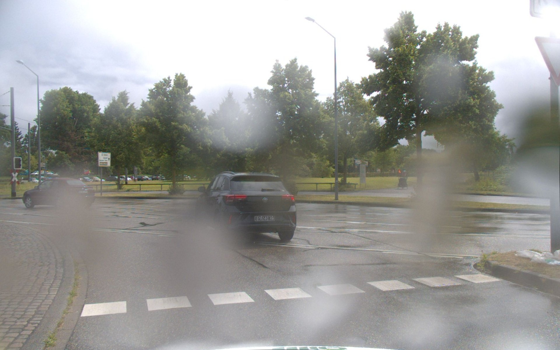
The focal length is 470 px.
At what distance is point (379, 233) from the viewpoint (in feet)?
41.8

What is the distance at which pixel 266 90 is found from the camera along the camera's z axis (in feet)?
108

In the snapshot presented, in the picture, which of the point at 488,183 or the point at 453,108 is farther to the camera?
the point at 488,183

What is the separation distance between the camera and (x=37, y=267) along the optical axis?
24.2ft

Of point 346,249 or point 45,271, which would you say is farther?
point 346,249

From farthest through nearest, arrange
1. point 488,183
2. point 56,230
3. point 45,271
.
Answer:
1. point 488,183
2. point 56,230
3. point 45,271

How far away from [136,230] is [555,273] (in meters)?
10.4

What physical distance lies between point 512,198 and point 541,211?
6.59m

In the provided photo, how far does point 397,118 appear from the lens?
90.4ft

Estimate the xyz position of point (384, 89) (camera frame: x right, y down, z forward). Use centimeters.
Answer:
(581, -454, 2731)

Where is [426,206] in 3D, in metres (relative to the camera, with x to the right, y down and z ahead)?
(7.16, 1.66, 23.71)

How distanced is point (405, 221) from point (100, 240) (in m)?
9.98

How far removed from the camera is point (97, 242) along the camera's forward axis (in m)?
10.7

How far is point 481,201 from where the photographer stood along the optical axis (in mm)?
26082

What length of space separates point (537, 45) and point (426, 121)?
18928 millimetres

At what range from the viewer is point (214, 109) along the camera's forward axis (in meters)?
45.5

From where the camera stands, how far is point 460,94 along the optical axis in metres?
23.1

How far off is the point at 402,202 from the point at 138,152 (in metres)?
32.8

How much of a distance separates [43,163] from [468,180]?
41.3 meters

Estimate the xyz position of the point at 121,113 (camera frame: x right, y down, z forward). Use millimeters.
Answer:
(-16412, -5655, 47415)

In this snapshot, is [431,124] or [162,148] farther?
[162,148]

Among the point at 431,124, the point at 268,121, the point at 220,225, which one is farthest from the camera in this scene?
the point at 268,121

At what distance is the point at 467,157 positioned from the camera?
5240 cm
